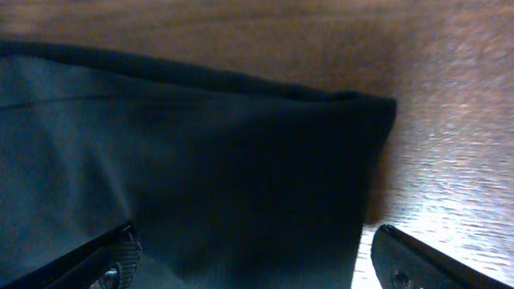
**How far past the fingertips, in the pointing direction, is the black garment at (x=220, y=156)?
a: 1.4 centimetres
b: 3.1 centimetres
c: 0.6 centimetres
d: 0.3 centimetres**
b: 3.1 centimetres

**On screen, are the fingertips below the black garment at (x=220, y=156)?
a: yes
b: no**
a: yes

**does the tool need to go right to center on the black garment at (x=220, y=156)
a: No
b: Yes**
a: No

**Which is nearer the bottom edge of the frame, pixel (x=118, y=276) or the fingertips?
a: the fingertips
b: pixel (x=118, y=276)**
b: pixel (x=118, y=276)

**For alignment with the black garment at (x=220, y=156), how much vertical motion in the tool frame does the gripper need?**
Up 1.8 centimetres.

